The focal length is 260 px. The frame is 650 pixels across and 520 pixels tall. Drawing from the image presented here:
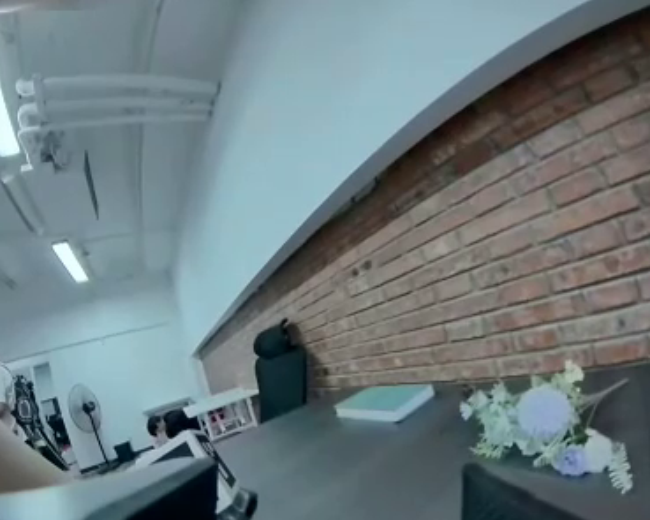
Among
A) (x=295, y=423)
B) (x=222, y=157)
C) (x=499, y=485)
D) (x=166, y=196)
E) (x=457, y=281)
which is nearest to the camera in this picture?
(x=499, y=485)

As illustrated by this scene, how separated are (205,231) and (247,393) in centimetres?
138.4

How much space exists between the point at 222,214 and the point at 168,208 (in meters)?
2.005

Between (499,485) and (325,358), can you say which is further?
(325,358)

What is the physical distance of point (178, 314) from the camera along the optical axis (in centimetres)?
435.5

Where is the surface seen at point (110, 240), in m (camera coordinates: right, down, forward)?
(-3.030, -0.434, 3.296)

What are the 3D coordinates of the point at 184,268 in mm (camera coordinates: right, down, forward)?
(-1800, 50, 3229)

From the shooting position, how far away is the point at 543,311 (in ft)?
1.602

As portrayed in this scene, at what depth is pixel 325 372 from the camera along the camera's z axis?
118.0cm

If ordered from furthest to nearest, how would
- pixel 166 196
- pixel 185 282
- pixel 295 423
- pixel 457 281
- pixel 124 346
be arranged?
pixel 124 346 → pixel 185 282 → pixel 166 196 → pixel 295 423 → pixel 457 281

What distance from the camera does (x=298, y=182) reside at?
1.008 metres

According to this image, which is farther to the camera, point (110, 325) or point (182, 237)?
point (110, 325)

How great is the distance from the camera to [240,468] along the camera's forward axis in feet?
1.580

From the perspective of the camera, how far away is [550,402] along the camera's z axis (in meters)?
0.222

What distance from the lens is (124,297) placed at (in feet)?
13.290

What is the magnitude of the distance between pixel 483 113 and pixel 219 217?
5.414ft

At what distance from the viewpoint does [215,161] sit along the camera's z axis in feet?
5.924

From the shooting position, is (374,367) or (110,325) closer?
(374,367)

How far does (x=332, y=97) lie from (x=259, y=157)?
531mm

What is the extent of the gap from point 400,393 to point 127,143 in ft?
10.047

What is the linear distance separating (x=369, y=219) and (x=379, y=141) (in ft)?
0.940

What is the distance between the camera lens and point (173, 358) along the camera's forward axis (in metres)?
3.966

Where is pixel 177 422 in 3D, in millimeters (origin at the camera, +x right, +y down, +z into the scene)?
(-1900, 1908, 2638)
